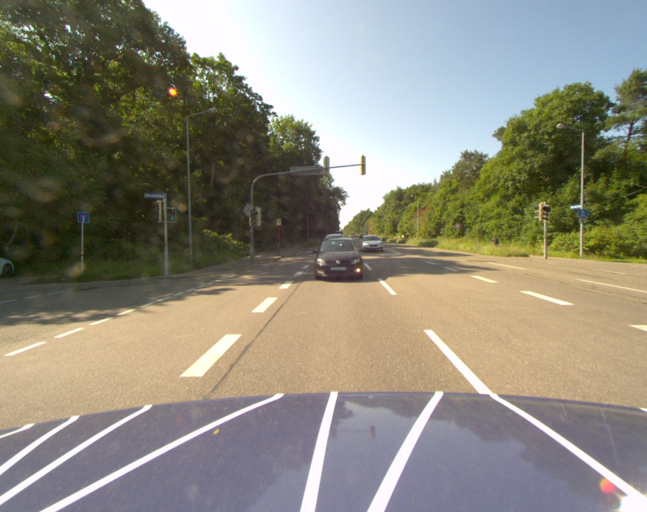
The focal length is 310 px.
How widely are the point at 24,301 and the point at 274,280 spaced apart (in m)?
7.10

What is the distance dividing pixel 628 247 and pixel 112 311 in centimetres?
2644

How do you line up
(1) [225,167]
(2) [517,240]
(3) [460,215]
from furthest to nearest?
(3) [460,215] → (1) [225,167] → (2) [517,240]

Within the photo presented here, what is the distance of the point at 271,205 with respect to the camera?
32824mm

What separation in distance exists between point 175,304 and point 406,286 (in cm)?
652

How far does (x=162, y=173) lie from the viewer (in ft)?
75.7

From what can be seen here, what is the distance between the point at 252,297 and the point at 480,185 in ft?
125

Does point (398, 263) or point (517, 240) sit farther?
point (517, 240)

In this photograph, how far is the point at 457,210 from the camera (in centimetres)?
4302

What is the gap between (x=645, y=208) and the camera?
65.1 ft

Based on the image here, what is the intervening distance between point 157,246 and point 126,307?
52.6 feet

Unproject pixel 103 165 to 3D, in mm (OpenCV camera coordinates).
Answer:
(-12173, -5068, 17417)

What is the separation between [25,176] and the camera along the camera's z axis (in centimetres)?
1502

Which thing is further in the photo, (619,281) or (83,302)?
(619,281)

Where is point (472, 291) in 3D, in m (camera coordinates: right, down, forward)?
(4.10, 0.95, 8.47)

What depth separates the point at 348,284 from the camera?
406 inches

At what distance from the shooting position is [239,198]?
2974 cm

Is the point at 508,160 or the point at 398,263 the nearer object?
the point at 398,263

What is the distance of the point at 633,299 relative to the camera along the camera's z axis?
7311 millimetres

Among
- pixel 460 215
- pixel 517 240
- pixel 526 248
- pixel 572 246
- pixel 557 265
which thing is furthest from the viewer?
pixel 460 215

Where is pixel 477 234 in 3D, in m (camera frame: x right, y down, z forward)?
(18.84, -2.66, 37.07)

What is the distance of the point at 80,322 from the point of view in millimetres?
6555

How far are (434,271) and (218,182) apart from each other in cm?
2515
